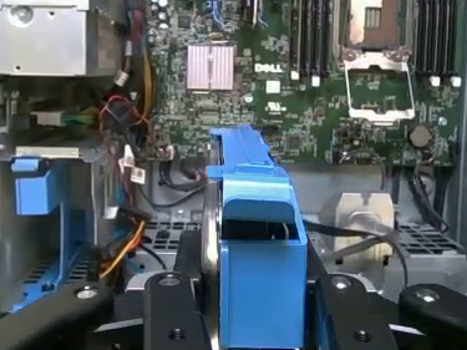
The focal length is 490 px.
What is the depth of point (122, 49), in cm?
46.3
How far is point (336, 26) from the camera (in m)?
0.474
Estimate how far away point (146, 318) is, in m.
0.101
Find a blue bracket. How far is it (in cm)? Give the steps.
Location: (262, 272)
Edges: (221, 240), (305, 234)
Apparent size = √((305 - 221)² + (240 - 234)²) = 84 px
True size ≈ 2.1 cm
Depth = focal length · true size / apparent size = 490 · 2.1 / 84 = 12.2 cm
